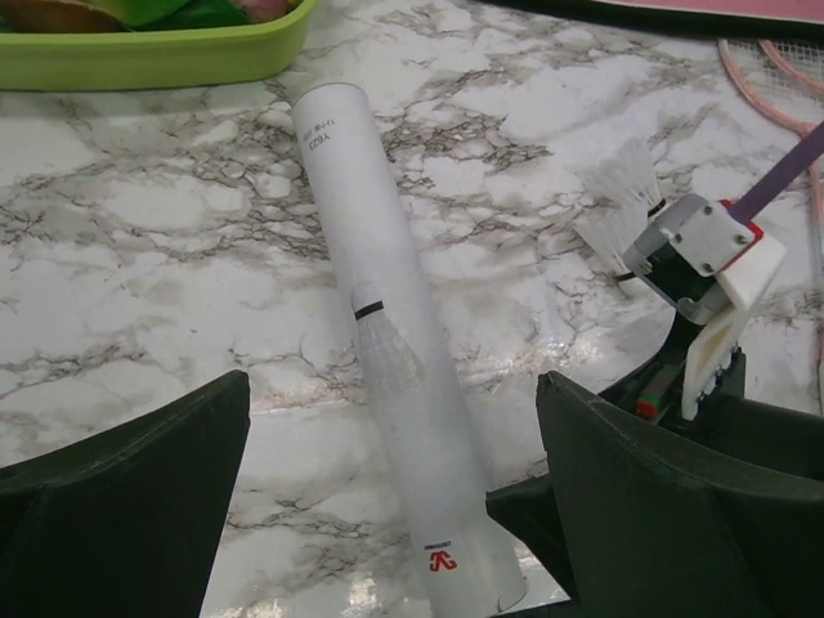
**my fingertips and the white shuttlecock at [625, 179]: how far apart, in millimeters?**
387

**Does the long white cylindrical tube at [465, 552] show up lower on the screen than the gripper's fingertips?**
Yes

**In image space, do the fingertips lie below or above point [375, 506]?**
Above

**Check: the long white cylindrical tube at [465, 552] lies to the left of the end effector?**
No

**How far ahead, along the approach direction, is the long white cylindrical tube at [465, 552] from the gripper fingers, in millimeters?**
6

